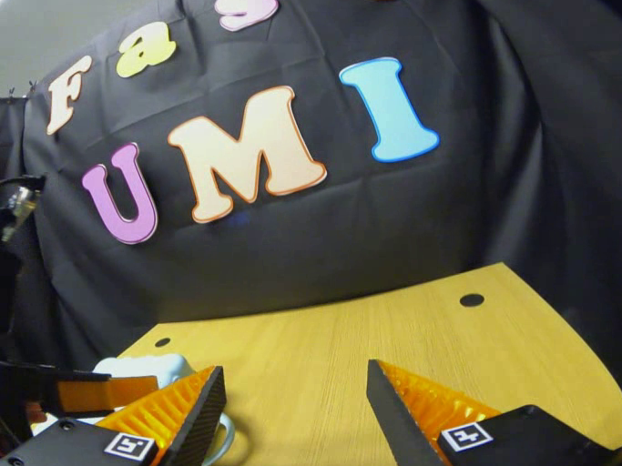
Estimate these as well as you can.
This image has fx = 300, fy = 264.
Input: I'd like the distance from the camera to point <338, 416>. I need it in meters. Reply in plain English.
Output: Around 0.372 m.
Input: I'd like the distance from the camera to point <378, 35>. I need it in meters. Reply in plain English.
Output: Around 0.588 m.
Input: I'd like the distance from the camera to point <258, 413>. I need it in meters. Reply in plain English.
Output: Around 0.412 m.
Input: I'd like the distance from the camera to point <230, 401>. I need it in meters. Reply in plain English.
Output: Around 0.457 m.
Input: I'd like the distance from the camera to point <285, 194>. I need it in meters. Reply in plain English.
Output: Around 0.705 m.
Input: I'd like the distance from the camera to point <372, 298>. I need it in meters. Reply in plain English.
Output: Around 0.738 m.
